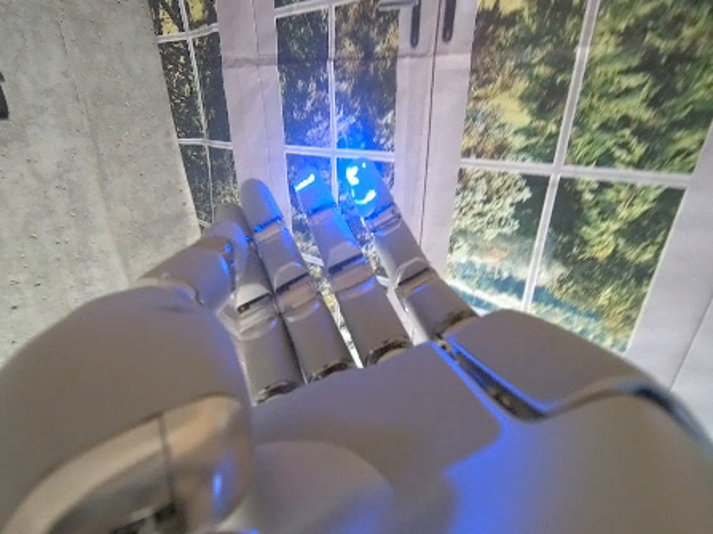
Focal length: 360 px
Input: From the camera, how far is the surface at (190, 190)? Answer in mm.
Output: 912 mm, roughly.
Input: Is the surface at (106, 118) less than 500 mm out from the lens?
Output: No
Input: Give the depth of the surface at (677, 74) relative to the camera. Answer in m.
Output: The camera is 0.374 m from the surface at (677, 74).
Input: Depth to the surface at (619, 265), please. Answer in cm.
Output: Maybe 44.0 cm.
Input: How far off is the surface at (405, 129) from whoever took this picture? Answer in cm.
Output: 53.2 cm from the camera.
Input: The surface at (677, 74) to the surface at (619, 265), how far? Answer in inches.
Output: Just about 7.0 in.
